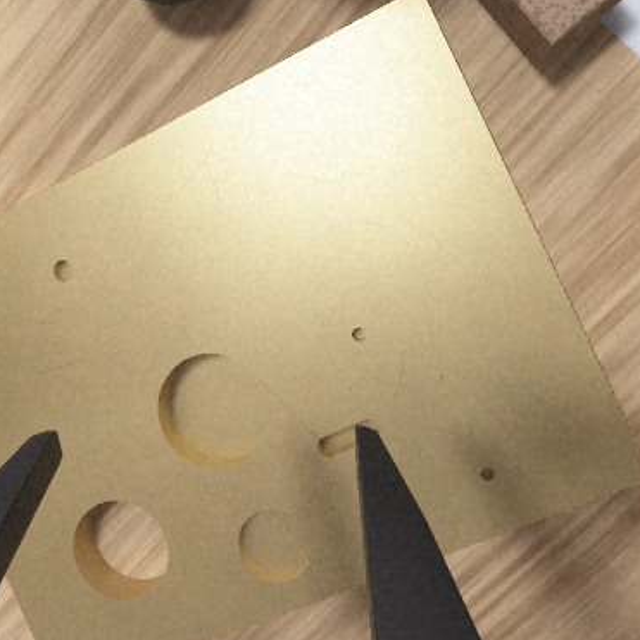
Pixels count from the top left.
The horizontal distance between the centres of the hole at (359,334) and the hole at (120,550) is 0.11 metres.
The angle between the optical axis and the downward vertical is 13 deg.
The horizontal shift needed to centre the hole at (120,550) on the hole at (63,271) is 0.10 metres.
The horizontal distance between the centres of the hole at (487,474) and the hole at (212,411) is 0.09 metres.
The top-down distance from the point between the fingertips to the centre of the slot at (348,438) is 0.03 metres.
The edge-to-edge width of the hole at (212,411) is 0.04 metres.
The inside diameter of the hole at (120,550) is 0.04 metres.
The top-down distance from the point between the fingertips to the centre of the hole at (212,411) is 0.04 metres.
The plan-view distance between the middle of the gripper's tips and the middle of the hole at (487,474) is 0.07 metres.
